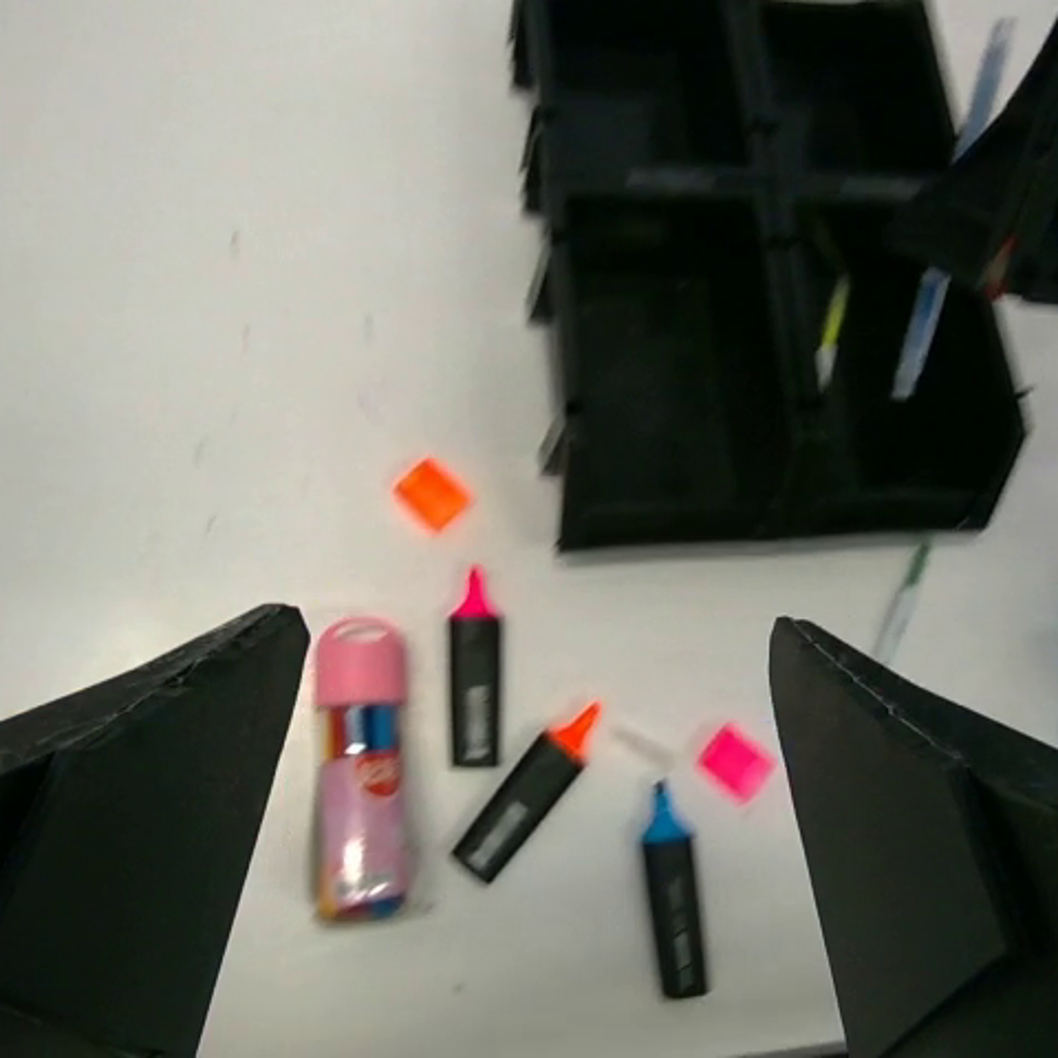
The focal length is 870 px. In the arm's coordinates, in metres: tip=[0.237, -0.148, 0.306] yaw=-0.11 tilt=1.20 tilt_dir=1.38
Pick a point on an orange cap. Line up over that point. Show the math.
Orange cap: pixel (569, 737)
Going straight down, the gripper lands at: (427, 750)
Gap right in the image ≈ 0.069 m
Gap up in the image ≈ 0.008 m
Image right, in the arm's axes = (cos(yaw), sin(yaw)) = (cos(-0.11), sin(-0.11)) = (0.994, -0.110)
Image up, in the arm's axes = (-sin(yaw), cos(yaw)) = (0.110, 0.994)
Move = gap right * image right + gap up * image up = 0.069 * (0.994, -0.110) + 0.008 * (0.110, 0.994) = (0.069, 0.000) m
Goal = tip + move = (0.237, -0.148) + (0.069, 0.000) = (0.306, -0.148) m
Distance to move = sqrt(0.069^2 + 0.000^2) = 0.069 m
Lined up to begin with (within 0.02 m)? 0.069 >= 0.02, so no
